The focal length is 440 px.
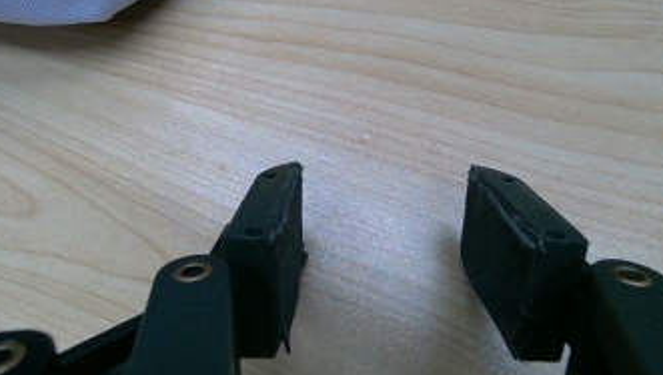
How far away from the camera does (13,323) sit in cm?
10.3

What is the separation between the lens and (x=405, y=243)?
0.110 meters

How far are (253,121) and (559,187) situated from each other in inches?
3.52

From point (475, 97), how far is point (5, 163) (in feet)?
0.455

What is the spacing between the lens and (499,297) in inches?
3.11

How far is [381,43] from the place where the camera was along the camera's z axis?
0.146 meters

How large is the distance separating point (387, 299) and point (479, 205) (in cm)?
3.3

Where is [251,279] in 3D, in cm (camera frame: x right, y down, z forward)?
(-1.3, 1.5, 7.0)

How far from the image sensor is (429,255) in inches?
4.27

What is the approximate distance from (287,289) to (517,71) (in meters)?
0.108

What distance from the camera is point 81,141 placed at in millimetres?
129

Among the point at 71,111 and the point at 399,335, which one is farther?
the point at 71,111

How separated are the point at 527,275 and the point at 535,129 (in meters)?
0.073

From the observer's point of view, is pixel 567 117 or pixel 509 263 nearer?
pixel 509 263

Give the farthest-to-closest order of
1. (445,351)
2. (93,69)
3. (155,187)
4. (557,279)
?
(93,69) > (155,187) > (445,351) > (557,279)

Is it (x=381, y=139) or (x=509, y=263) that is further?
(x=381, y=139)

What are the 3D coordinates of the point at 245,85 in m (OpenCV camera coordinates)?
(-0.027, -0.032, 0.138)

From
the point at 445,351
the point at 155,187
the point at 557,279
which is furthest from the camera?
the point at 155,187

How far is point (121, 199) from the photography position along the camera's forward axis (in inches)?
4.67

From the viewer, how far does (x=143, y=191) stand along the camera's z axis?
0.393ft

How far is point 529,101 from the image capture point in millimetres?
132

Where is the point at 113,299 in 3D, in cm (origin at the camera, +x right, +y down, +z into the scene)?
(-5.2, 2.7, 10.5)

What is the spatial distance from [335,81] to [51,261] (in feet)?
0.303
